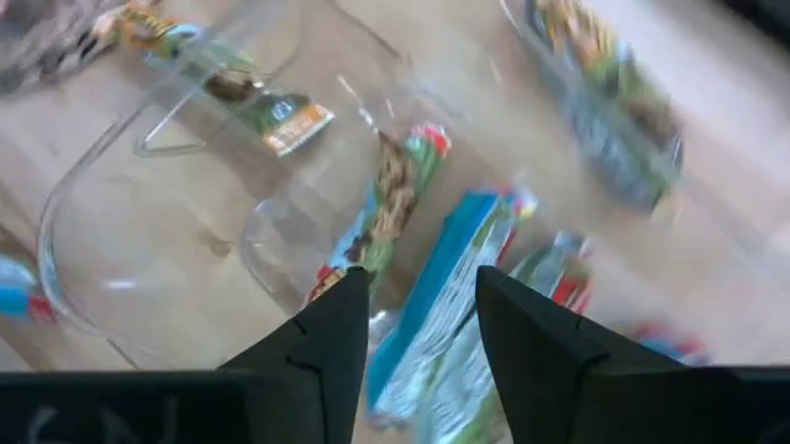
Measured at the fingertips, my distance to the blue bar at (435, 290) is 3 inches.
